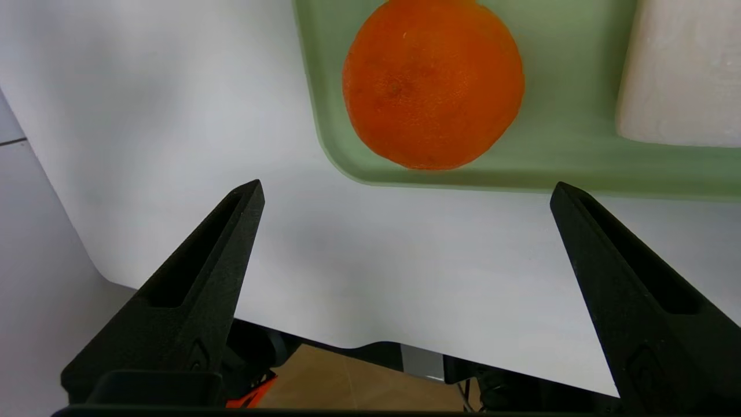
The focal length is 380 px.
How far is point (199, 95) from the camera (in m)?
0.28
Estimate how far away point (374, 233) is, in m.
0.26
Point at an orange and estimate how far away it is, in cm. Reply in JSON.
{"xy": [433, 79], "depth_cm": 12.8}
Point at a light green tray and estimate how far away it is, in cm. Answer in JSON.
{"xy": [559, 145], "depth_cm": 18.5}
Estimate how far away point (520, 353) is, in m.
0.25
